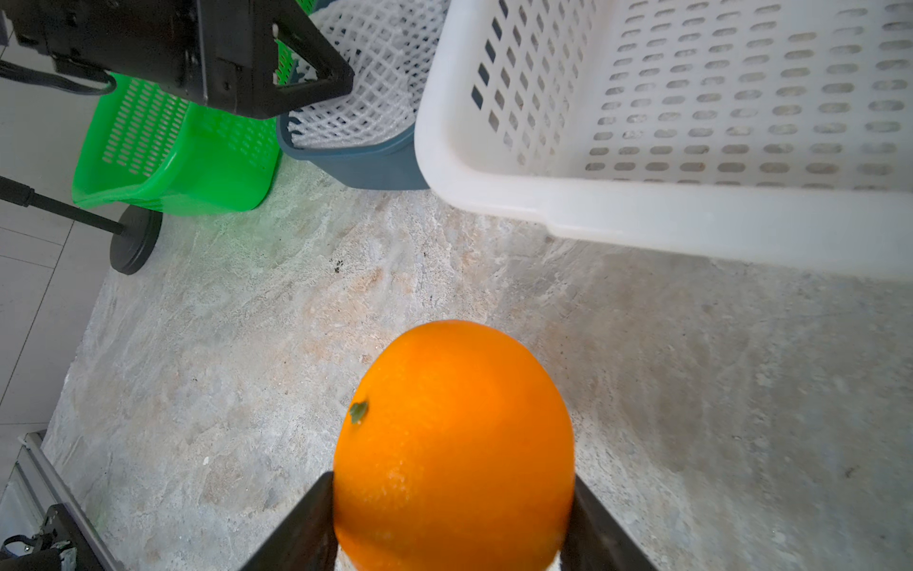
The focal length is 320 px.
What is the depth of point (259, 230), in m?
0.360
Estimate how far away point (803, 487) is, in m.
0.133
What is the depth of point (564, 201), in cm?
9.7
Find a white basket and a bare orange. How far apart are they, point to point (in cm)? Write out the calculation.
White basket: pixel (643, 216), depth ≈ 8.8 cm
Bare orange: pixel (455, 419), depth ≈ 7.3 cm
Offset in the image plane ≈ 7.0 cm
Depth offset = 8.8 - 7.3 = 1.5 cm
Distance = sqrt(offset in the image plane^2 + depth offset^2) = sqrt(7.0^2 + 1.5^2) = 7.2 cm
